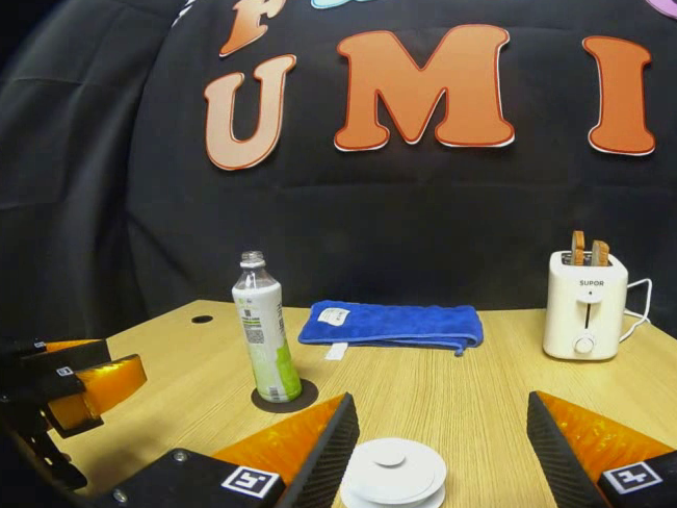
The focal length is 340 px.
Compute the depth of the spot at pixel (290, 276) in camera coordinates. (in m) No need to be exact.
The depth is 0.83 meters.
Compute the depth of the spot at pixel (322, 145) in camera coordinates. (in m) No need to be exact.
The depth is 0.72 meters.
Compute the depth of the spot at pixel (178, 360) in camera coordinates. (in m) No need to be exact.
The depth is 0.57 meters.
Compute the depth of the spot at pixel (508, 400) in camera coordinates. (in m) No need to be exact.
The depth is 0.34 meters.
